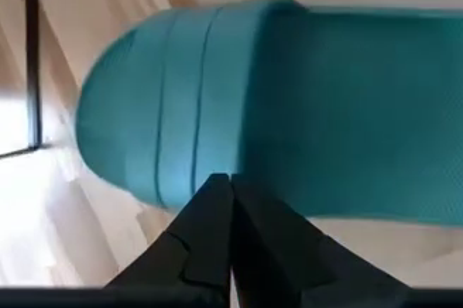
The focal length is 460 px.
Q1. Check whether the slide at (377, 115) sits less than 60 mm away from the jaw tips. (Y/N)
A1. N

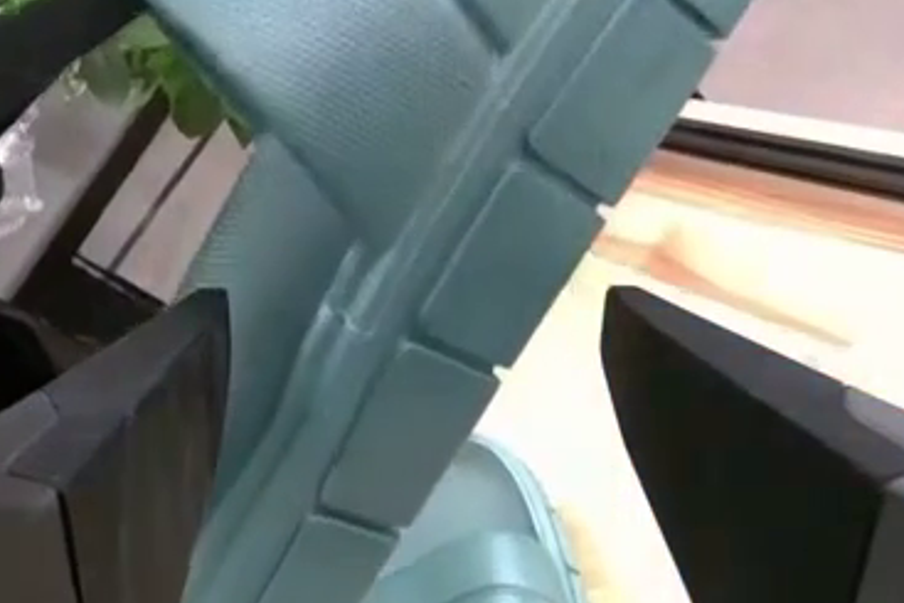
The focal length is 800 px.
Q2. Check whether the teal sole at (508, 62) sits less than 80 mm away from the jaw tips. (Y/N)
A2. Y

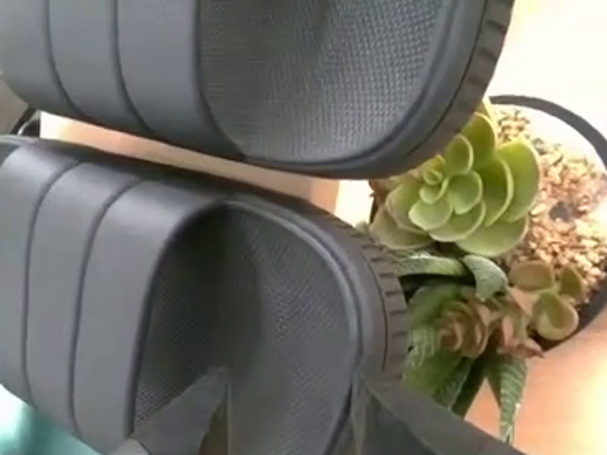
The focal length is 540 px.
Q3. Check whether the small potted succulent at (501, 232) sits less than 300 mm away from the jaw tips. (Y/N)
A3. Y

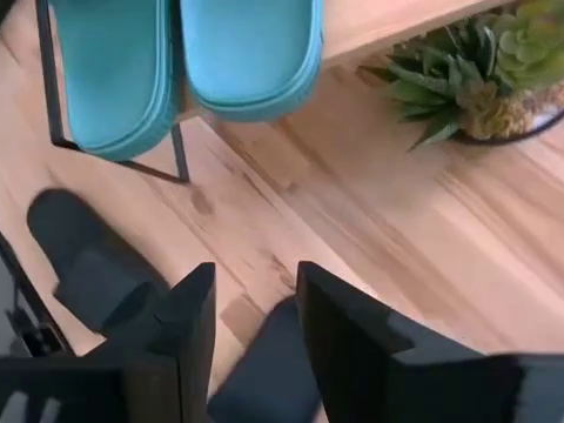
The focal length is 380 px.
Q4. Check whether the black slides at (88, 276) sits less than 800 mm away from the jaw tips. (Y/N)
A4. Y

